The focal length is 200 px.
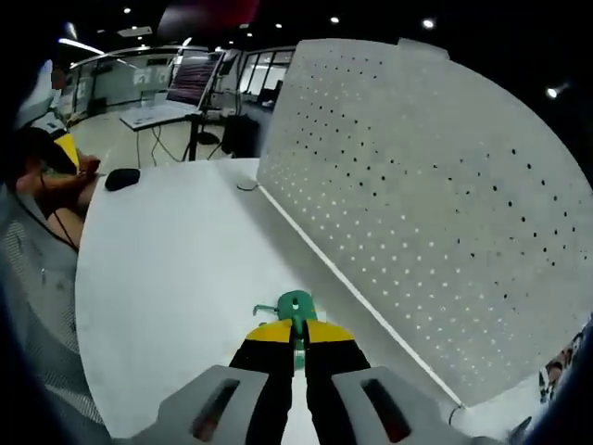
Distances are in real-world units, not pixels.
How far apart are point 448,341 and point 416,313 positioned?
0.074m

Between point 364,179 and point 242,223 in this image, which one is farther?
point 242,223

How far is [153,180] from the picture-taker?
36.5 cm

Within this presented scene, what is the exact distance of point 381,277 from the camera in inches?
10.46

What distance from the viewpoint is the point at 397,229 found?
235mm

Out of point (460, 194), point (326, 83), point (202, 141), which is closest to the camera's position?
point (460, 194)

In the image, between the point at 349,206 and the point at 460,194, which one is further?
the point at 349,206

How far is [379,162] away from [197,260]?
293mm

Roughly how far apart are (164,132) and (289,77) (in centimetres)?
360.1

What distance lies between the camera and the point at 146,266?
21.6 cm

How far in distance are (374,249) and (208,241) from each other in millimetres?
260

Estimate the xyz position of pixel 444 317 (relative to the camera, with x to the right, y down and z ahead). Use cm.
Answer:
(19.5, 12.0, 19.2)

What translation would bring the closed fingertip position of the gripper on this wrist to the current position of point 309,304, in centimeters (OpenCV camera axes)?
(-0.4, -0.3, 0.2)

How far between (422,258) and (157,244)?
1.266 ft

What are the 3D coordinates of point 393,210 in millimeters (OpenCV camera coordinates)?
(122, -24, 235)

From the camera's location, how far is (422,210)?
0.666 ft

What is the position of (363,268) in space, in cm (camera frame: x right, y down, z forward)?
(9.9, 6.1, 28.8)

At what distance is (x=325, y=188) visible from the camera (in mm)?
317

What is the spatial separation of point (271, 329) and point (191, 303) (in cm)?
17.8

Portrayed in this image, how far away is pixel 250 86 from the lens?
4417 mm

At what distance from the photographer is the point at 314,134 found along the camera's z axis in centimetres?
30.8

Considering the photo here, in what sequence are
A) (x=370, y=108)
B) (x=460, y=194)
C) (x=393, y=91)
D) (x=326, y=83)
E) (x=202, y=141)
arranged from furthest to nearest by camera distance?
(x=202, y=141)
(x=326, y=83)
(x=370, y=108)
(x=393, y=91)
(x=460, y=194)

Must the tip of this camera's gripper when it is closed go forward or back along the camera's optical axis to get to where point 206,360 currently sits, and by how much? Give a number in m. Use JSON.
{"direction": "forward", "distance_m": 0.035}

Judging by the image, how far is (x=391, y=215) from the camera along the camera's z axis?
23.9 cm

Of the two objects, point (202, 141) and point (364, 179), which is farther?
point (202, 141)

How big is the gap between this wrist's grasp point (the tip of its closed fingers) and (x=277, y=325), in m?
0.042

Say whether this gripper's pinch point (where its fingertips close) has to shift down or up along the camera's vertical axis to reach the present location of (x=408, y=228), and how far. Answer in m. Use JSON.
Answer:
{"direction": "up", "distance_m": 0.056}
